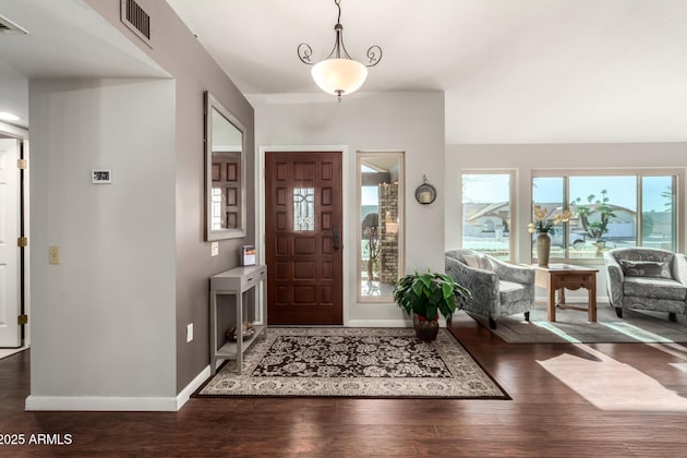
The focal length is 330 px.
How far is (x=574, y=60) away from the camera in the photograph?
2.95 m

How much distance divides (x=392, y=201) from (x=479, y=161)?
226 centimetres

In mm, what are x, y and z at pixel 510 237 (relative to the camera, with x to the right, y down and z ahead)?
(2742, 133, 5332)

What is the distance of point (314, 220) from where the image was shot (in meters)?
3.87

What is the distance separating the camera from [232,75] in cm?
340

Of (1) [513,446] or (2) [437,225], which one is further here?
(2) [437,225]

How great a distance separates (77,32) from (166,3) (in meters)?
0.66

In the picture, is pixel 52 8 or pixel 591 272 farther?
pixel 591 272

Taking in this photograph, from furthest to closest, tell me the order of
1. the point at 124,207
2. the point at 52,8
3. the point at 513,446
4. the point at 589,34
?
the point at 589,34
the point at 124,207
the point at 513,446
the point at 52,8

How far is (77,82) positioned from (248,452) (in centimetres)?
253

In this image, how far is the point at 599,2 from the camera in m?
2.21

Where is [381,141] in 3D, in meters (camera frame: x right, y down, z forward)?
(0.45, -1.04, 3.85)

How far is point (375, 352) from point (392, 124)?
99.6 inches

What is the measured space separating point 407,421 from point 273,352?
150 centimetres

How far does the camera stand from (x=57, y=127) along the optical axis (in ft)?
7.01

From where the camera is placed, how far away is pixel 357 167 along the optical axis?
3.90 metres

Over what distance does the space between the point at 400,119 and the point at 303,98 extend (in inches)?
46.3

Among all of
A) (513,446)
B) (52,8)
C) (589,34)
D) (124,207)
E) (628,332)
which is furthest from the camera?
(628,332)

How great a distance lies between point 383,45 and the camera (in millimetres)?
2767

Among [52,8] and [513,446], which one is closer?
[52,8]

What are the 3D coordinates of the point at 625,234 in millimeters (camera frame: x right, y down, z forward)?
(4594, 97, 5304)

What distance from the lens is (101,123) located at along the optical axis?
2.14 m

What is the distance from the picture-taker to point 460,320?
429 centimetres
